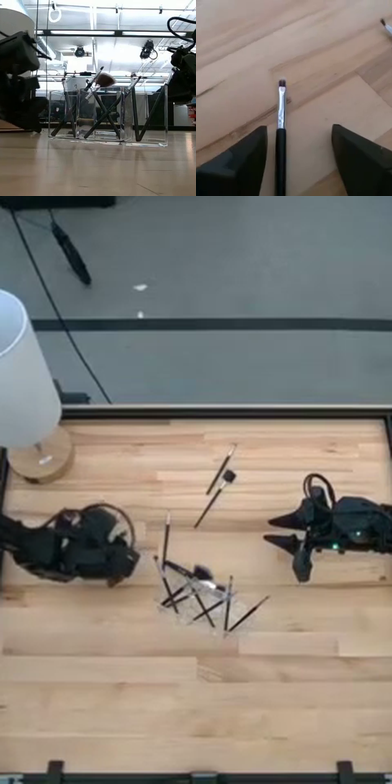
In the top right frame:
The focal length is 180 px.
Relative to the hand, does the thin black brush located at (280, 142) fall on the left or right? Left.
